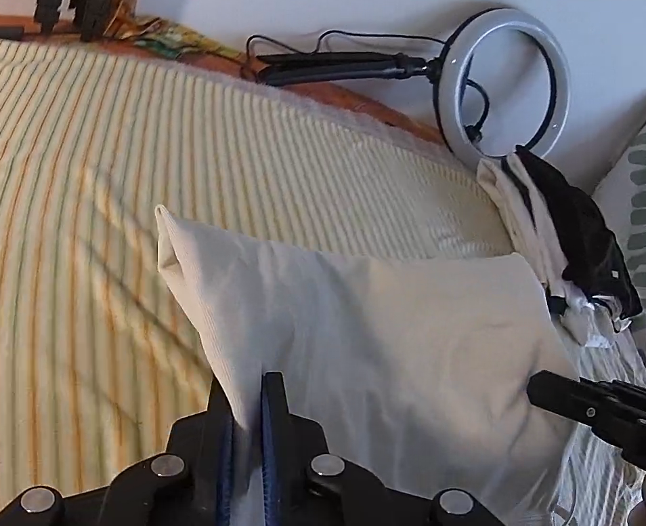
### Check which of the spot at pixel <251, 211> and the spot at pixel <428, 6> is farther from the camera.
The spot at pixel <428, 6>.

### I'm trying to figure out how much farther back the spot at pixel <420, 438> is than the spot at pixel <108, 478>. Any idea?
4.5cm.

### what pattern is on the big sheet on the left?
thin orange and green stripes

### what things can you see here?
there's a ring light on a black stand, a white cloth, a small pile of black and white fabric, and some black gripper parts.

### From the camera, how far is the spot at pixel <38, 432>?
12.2cm.

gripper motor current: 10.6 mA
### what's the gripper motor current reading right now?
the gripper motor current is 10.6 mA.

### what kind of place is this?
it looks like the top of a bed or mattress next to a pale wall.

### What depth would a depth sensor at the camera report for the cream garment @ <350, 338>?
17.8cm.

